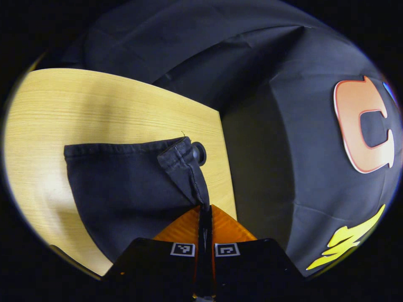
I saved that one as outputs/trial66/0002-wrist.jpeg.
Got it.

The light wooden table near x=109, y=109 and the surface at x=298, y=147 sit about 35.2 cm from each other.
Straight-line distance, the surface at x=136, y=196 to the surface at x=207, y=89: 40.3 cm.
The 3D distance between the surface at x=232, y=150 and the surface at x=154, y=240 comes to 33.1 cm.
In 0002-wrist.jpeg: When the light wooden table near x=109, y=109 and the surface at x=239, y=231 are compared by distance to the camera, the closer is the surface at x=239, y=231.
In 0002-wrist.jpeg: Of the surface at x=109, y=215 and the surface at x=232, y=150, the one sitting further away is the surface at x=232, y=150.
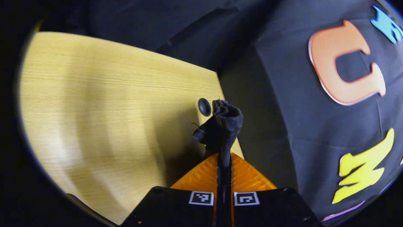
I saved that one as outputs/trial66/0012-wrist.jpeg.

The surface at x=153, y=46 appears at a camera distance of 49.7 cm.
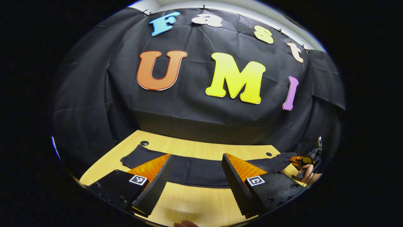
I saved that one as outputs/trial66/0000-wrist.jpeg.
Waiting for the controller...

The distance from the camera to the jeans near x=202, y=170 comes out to 38.1 cm.
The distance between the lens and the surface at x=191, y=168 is 38.7 cm.
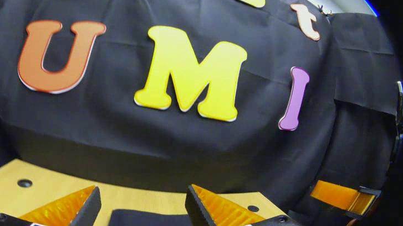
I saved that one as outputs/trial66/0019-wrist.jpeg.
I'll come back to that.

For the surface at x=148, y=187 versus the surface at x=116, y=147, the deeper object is the surface at x=148, y=187.
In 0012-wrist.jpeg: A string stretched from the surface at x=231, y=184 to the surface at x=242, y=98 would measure 36.7 cm.
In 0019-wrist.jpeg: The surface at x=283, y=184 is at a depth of 72.9 cm.
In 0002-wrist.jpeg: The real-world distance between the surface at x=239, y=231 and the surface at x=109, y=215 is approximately 14.0 cm.
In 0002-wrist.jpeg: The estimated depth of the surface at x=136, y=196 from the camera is 14.6 cm.
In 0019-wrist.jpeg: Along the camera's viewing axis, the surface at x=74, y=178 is 43.4 cm out.
